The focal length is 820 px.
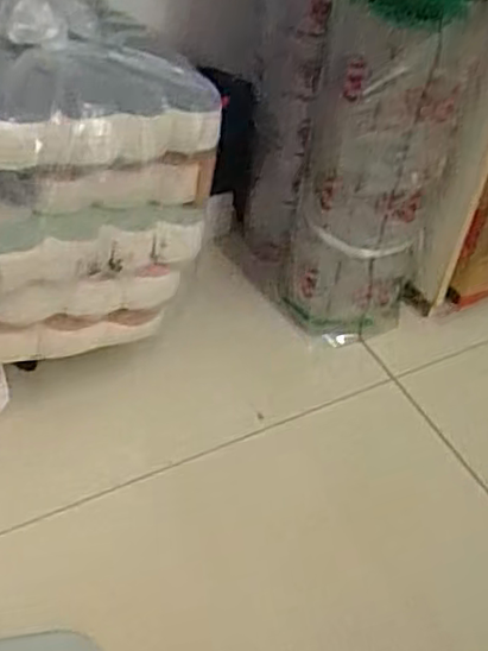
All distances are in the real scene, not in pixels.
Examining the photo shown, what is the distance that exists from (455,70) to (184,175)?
0.411 metres

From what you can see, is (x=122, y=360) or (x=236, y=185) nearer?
(x=122, y=360)

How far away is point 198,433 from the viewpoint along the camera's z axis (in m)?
1.352

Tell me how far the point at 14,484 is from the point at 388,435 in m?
0.626

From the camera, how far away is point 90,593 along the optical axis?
121.3 centimetres

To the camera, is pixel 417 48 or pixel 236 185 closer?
pixel 417 48

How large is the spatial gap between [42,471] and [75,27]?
654 millimetres

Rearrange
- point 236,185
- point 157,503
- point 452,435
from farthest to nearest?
point 236,185 > point 452,435 > point 157,503

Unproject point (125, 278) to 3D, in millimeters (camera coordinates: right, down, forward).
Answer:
(-174, -68, 1201)

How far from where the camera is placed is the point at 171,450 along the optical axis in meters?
1.329

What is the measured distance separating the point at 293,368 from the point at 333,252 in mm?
220

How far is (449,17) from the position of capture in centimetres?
109.5

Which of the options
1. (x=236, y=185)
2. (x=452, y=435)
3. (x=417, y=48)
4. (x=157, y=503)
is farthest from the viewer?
(x=236, y=185)

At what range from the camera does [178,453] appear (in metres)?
1.329

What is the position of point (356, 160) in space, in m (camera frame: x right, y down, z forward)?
(0.175, -0.256, 1.294)

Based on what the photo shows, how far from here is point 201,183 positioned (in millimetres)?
1216

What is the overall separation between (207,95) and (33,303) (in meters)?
0.375

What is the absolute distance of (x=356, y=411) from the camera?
4.758 feet

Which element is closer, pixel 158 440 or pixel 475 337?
pixel 158 440

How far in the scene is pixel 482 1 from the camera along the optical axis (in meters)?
1.098

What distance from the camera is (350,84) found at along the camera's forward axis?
118.6 cm

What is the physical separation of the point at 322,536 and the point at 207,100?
0.701m

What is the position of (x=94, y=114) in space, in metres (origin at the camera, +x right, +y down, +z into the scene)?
(-0.188, -0.265, 1.035)
